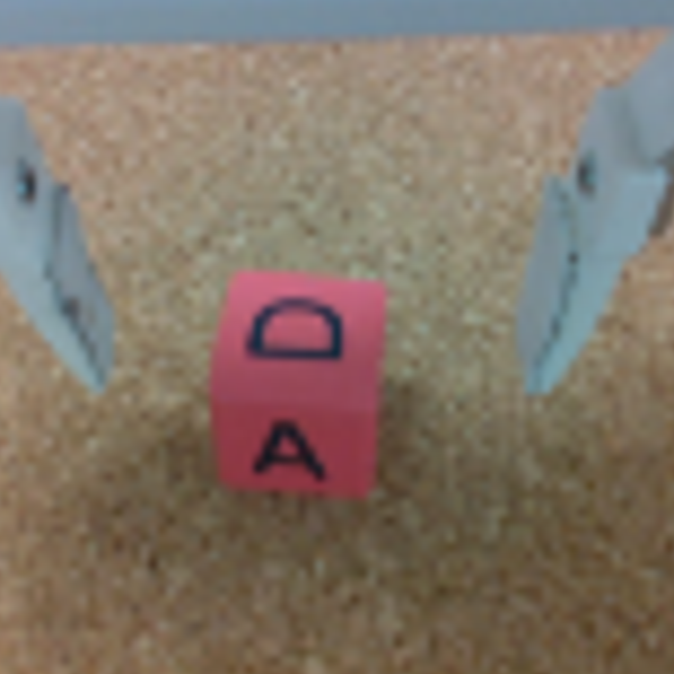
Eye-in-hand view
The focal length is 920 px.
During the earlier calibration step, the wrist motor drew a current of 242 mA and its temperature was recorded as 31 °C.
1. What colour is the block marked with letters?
The block is a pinkish-red colour.
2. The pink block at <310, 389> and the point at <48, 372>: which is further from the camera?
the point at <48, 372>
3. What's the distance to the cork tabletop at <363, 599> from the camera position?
19.5 centimetres
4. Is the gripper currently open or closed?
Open
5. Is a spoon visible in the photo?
No
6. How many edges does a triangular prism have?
Nine edges
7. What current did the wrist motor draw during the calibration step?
The wrist motor drew a current of 242 mA.
